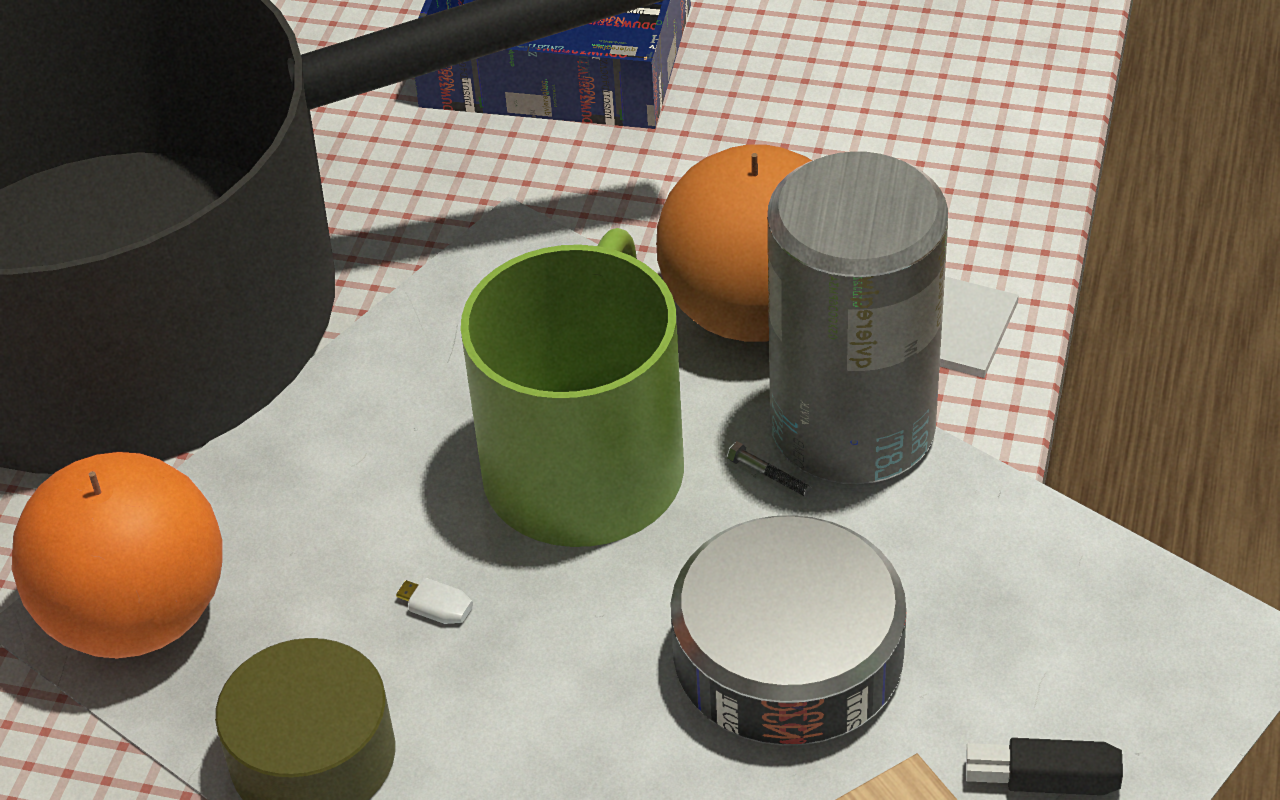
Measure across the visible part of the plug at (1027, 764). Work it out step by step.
True size ≈ 5.4 cm
Edges: (966, 762), (1122, 769)
Size in the image = √((1122 - 966)² + (769 - 762)²) = 156 px
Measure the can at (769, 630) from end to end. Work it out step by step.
True size ≈ 8.3 cm
Edges: (672, 630), (905, 630)
Size in the image = 905 - 672 = 233 px
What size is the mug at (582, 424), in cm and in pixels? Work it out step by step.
True size ≈ 11.6 cm
Edges: (557, 246), (600, 544)
Size in the image = √((600 - 557)² + (544 - 246)²) = 301 px
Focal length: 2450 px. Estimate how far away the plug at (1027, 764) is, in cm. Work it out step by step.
Depth = focal length × true size / size in the image = 2450 × 5.4 / 156 = 84.8 cm
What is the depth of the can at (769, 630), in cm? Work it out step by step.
Depth = focal length × true size / size in the image = 2450 × 8.3 / 233 = 87.3 cm
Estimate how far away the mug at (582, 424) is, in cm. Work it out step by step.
Depth = focal length × true size / size in the image = 2450 × 11.6 / 301 = 94.4 cm
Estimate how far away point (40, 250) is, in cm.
107.4
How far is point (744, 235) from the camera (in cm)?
96.6
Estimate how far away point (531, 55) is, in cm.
110.0
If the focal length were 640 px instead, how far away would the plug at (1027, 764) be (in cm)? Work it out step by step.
Depth = focal length × true size / size in the image = 640 × 5.4 / 156 = 22.2 cm
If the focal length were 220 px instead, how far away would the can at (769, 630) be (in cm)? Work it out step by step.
Depth = focal length × true size / size in the image = 220 × 8.3 / 233 = 7.8 cm
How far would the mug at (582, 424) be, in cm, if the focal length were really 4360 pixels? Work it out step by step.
Depth = focal length × true size / size in the image = 4360 × 11.6 / 301 = 168.0 cm
